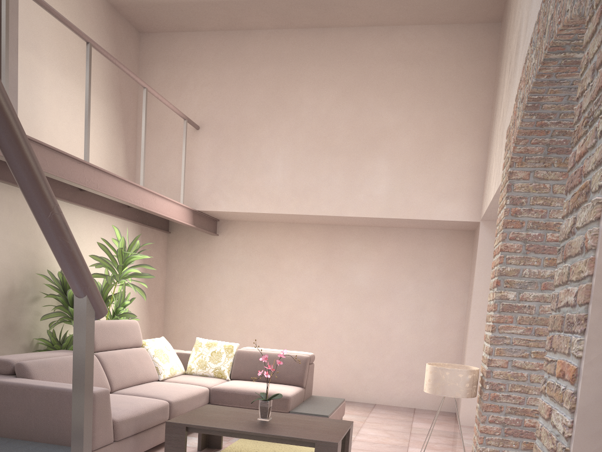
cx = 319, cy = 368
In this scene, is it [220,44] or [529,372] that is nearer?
[529,372]

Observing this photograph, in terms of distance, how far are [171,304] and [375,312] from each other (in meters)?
2.81

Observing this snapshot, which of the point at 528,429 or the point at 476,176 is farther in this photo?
the point at 476,176

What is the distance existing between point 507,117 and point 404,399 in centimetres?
360

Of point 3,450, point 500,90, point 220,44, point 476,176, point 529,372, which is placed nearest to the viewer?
point 3,450

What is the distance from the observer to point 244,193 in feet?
20.6

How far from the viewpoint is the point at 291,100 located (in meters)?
6.06

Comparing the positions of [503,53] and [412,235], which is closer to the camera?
[503,53]

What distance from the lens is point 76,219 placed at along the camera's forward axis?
5404 mm

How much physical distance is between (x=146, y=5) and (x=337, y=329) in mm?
4155

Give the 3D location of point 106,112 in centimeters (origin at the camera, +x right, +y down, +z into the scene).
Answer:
(-234, -282, 586)

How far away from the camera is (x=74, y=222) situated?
5.38 m

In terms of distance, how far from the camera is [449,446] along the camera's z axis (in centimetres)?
497

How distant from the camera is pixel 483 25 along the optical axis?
5579 millimetres

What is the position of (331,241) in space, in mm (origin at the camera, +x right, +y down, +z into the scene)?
(156, -1627, 6806)

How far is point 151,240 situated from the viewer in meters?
6.87

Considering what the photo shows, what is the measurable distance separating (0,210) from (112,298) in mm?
1193

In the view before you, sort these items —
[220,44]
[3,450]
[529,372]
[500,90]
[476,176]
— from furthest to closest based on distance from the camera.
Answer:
[220,44]
[476,176]
[500,90]
[529,372]
[3,450]

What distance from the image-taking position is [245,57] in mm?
6118

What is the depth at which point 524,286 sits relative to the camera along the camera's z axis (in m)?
3.57

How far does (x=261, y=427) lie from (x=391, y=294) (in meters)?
3.58

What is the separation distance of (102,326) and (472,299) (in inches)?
148

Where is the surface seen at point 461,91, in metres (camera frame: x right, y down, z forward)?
(1.52, -2.95, 5.69)
